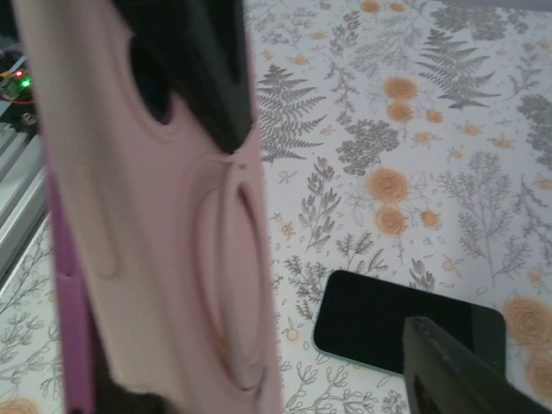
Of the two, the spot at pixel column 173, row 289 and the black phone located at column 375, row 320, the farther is the black phone located at column 375, row 320.
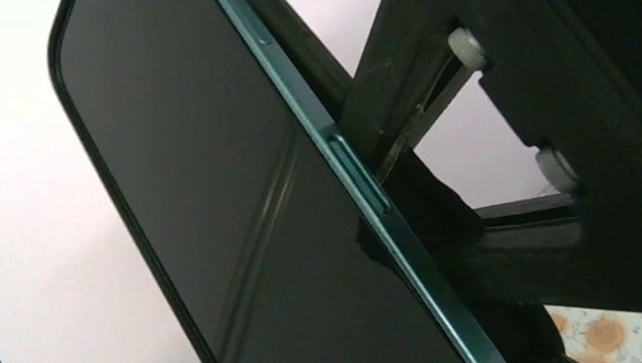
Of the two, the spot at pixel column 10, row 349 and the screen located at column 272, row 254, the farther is the spot at pixel column 10, row 349.
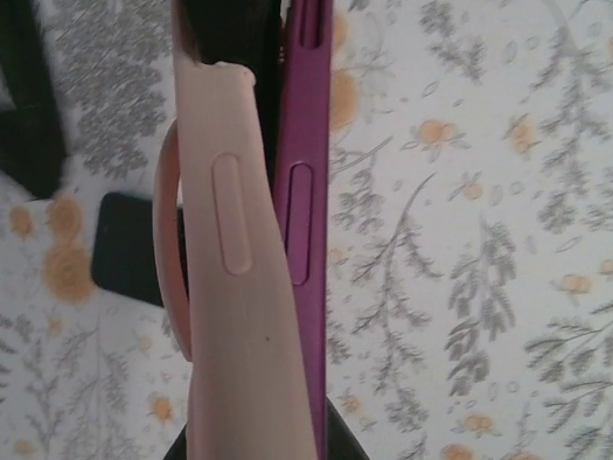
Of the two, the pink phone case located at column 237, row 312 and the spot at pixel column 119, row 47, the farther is the spot at pixel column 119, row 47.
